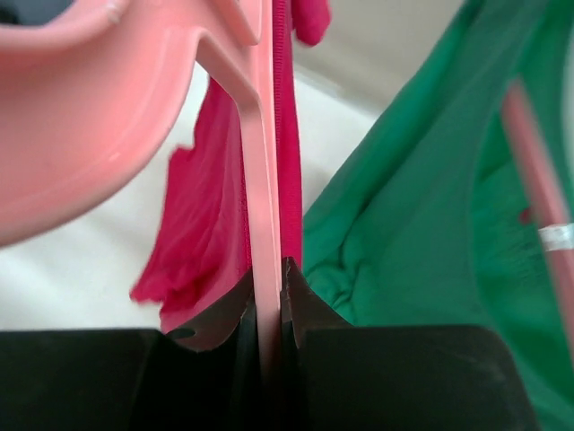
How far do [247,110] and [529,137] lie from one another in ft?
0.772

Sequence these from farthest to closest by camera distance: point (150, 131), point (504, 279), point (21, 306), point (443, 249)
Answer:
point (21, 306)
point (443, 249)
point (504, 279)
point (150, 131)

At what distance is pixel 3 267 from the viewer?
57.7 cm

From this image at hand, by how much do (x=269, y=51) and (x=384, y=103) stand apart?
667 mm

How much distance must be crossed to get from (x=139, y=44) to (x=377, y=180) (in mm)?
443

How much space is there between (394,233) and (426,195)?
98 millimetres

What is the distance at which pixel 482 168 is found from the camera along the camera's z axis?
295 mm

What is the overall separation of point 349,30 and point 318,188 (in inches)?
11.16

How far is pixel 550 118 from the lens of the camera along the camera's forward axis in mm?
236

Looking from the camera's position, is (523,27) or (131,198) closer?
(523,27)

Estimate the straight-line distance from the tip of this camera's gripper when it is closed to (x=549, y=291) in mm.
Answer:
209

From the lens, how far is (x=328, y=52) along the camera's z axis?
2.262ft

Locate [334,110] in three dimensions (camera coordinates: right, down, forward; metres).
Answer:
(0.092, -0.218, 0.721)

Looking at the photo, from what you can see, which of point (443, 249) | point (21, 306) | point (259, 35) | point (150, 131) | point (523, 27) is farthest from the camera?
point (21, 306)

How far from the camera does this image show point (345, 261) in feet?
1.939

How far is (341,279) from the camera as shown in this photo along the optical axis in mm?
563

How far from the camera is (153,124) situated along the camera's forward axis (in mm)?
65

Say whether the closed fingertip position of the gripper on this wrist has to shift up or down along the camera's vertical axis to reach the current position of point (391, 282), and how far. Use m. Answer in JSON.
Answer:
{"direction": "down", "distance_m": 0.066}

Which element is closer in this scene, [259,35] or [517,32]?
[259,35]

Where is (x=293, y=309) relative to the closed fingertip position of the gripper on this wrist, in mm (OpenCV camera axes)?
(6, 4, -60)

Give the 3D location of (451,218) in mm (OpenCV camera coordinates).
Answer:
(153, 0, 332)

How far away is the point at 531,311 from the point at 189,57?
0.291m

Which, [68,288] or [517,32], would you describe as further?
[68,288]

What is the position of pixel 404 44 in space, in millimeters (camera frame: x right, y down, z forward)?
(193, -289, 585)

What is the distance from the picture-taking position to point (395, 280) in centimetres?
46.0

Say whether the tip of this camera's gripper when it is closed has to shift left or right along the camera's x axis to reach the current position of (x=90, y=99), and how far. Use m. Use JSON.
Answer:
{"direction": "left", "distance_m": 0.027}

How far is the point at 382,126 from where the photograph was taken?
0.401 metres
